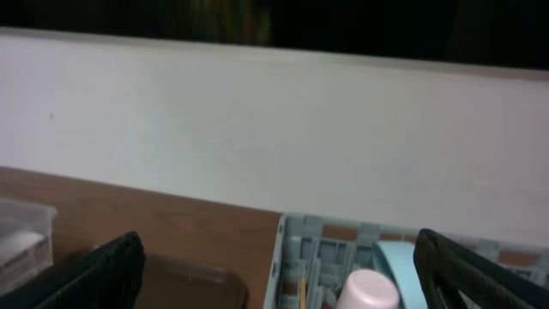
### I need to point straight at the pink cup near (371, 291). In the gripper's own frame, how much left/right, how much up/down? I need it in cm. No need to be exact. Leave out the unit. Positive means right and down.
[11, 19]

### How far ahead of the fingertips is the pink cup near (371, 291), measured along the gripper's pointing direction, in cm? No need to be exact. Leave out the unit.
14

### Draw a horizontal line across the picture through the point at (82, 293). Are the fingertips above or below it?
above

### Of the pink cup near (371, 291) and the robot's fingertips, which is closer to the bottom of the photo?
the pink cup near (371, 291)

